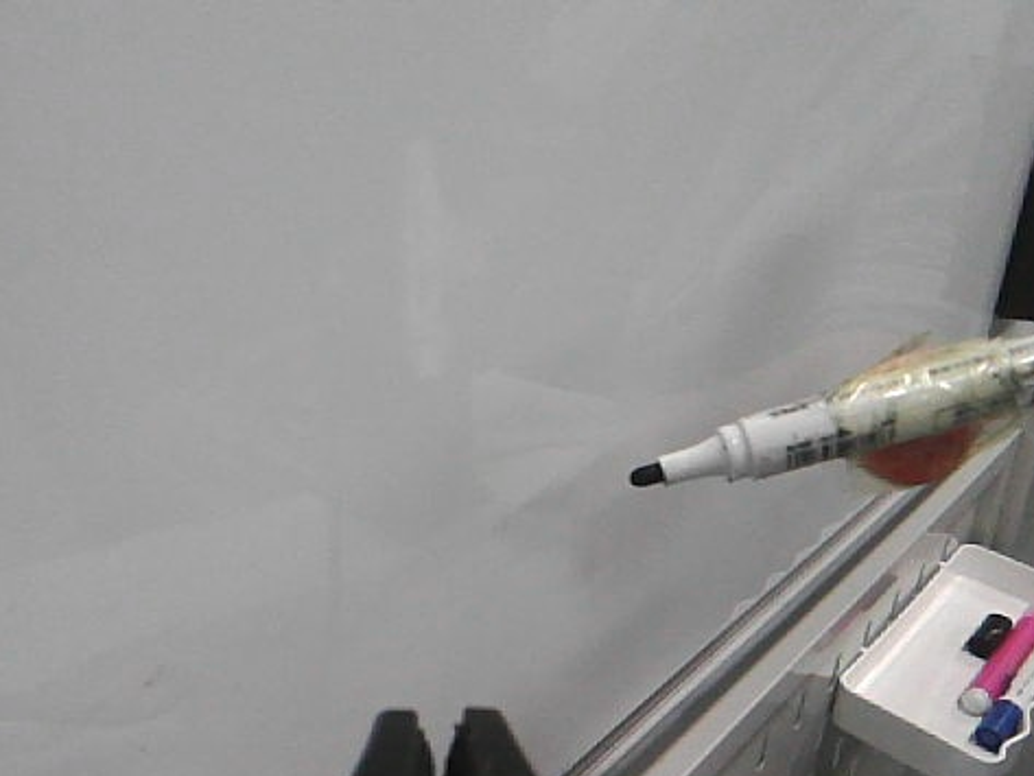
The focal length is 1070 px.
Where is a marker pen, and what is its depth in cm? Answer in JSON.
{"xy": [945, 388], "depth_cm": 24.4}
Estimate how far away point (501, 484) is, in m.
0.27
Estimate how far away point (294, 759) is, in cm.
24.9
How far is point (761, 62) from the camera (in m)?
0.29
